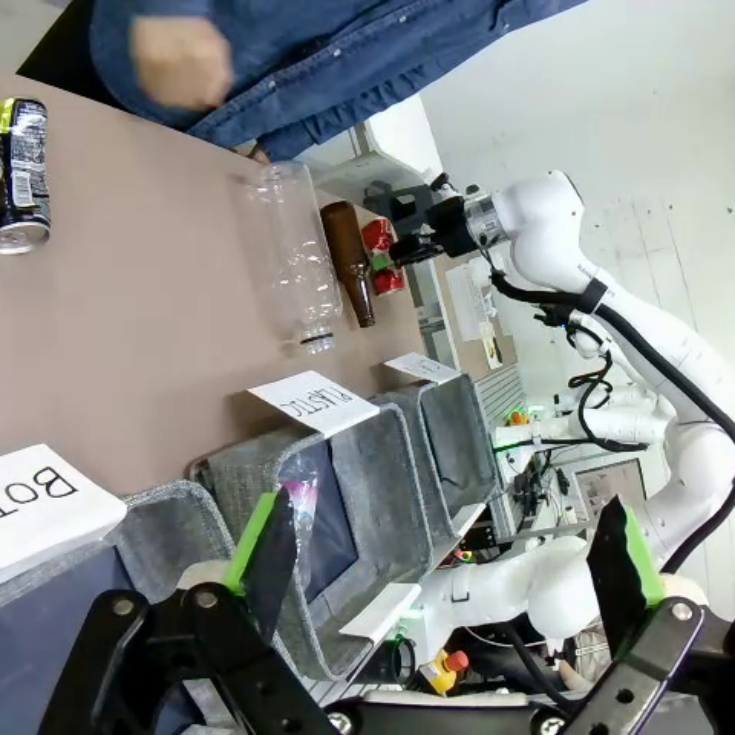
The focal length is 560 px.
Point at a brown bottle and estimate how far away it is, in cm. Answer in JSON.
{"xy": [339, 218], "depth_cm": 81.6}
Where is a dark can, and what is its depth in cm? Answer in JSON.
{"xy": [16, 190], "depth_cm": 30.4}
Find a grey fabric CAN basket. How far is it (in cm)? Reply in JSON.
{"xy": [372, 460], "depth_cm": 71.0}
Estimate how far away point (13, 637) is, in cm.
27.1
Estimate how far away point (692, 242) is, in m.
3.059
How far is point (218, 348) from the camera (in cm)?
55.0
